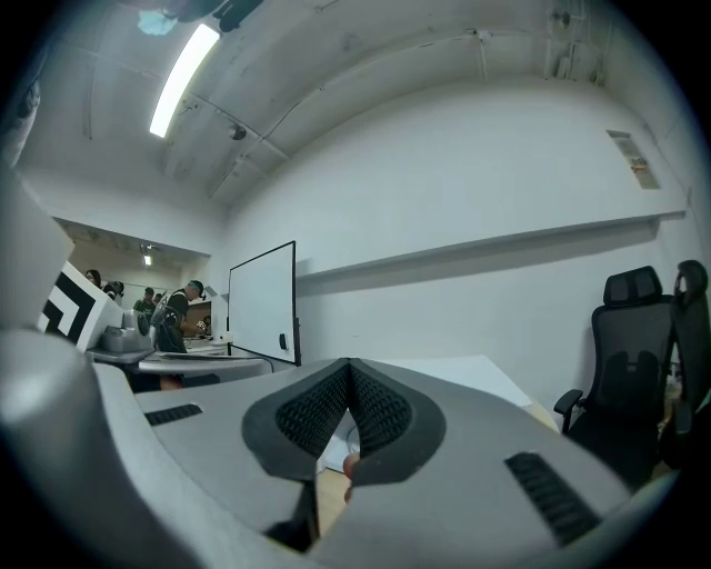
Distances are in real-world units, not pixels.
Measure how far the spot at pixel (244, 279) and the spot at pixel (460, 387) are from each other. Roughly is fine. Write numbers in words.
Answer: six feet
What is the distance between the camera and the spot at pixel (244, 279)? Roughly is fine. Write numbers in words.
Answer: five feet
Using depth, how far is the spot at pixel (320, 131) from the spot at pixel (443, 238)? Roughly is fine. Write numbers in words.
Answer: six feet
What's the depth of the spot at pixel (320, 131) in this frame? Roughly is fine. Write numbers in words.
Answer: five feet
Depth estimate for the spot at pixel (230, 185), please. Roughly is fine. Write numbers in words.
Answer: seven feet
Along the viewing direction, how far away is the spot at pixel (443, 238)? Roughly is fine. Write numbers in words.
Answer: three feet
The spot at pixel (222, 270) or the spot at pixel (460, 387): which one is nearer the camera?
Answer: the spot at pixel (460, 387)
